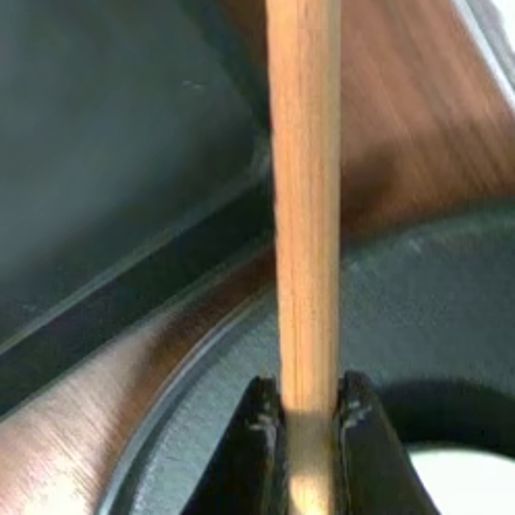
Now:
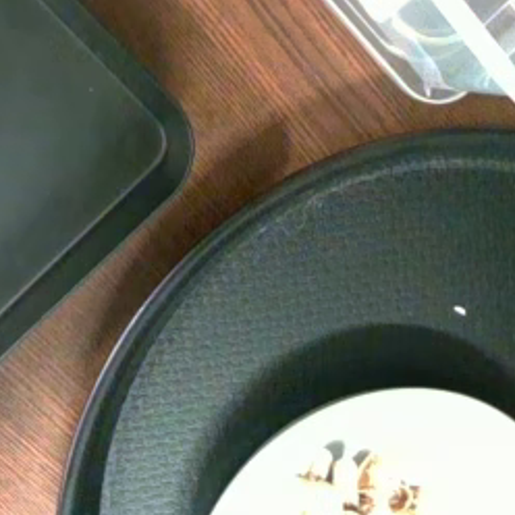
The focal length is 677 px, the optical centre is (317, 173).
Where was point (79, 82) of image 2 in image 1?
[186, 76]
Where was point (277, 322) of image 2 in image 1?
[346, 363]
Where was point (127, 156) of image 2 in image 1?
[223, 166]
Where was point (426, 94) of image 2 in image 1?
out of view
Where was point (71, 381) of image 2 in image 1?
[121, 390]
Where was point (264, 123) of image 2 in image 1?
[374, 150]
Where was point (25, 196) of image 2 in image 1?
[105, 192]
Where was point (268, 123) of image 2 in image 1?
[378, 151]
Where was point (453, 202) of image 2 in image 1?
out of view
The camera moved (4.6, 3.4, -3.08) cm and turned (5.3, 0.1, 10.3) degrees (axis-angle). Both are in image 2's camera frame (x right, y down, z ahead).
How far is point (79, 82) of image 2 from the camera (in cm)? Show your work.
In image 1: (186, 76)
Lens distortion: small
With the camera's turn undone = (186, 76) rotated by (-5.3, -0.1, -10.3) degrees = (176, 164)
Parallax in x = 176 - 79 = 97 px
Pixels from centre = 176 - 317 = -141 px
Depth = (focal length * move right - pixels from centre * move ahead) / parallax = (677 * 4.6 - (-141) * (-3.08)) / 97 = (3114.2 - 434.28) / 97 = 2679.92 / 97 = 27.6 cm
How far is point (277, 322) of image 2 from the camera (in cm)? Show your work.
In image 1: (346, 363)
Lens distortion: small
With the camera's turn undone = (346, 363) rotated by (-5.3, -0.1, -10.3) degrees = (386, 424)
Parallax in x = 386 - 277 = 109 px
Pixels from centre = 386 - 317 = 69 px
Depth = (focal length * move right - pixels from centre * move ahead) / parallax = (677 * 4.6 - 69 * (-3.08)) / 109 = (3114.2 - (-212.52)) / 109 = 3326.72 / 109 = 30.5 cm
